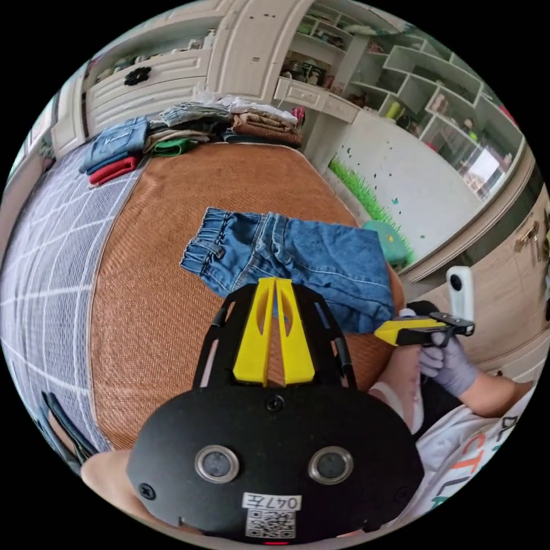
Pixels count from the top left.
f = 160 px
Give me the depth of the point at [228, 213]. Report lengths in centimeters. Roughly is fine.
The point at [228, 213] sits 32 cm from the camera.
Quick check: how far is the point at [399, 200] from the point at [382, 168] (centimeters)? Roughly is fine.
Measured in 3D, the distance from the point at [399, 200] to the point at [382, 168] is 35 cm.
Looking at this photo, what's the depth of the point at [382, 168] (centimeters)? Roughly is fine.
Looking through the camera, the point at [382, 168] is about 107 cm away.
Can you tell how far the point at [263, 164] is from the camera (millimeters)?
The z-distance from the camera to the point at [263, 164] is 521 mm.
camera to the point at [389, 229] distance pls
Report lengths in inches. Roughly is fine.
The distance between the lens and the point at [389, 229] is 38 in.
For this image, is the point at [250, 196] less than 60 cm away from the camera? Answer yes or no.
Yes.
